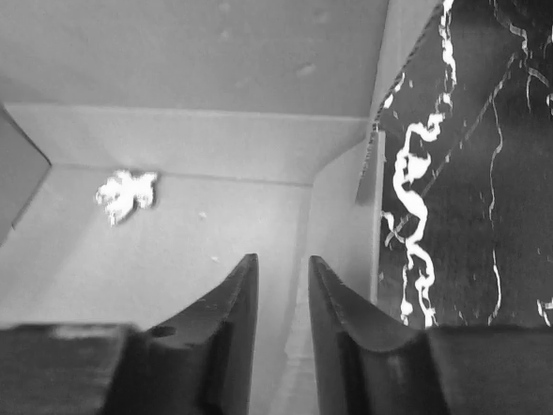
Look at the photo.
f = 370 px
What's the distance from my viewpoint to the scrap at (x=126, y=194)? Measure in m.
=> Roughly 0.273 m
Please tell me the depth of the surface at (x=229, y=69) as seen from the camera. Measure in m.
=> Roughly 0.180 m
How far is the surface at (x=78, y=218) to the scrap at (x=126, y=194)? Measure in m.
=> Roughly 0.041 m
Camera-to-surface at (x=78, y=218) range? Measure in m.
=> Roughly 0.276 m
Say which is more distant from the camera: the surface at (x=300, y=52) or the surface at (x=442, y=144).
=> The surface at (x=442, y=144)
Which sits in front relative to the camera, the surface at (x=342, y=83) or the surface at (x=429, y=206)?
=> The surface at (x=342, y=83)
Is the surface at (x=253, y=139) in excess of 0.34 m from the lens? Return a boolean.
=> False
